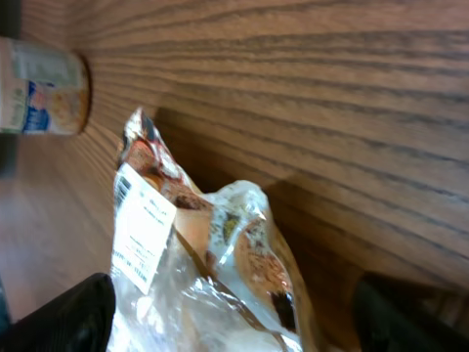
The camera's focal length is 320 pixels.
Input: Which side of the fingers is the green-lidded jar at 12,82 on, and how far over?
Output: left: 14.6 cm
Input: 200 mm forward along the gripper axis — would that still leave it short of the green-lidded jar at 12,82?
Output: no
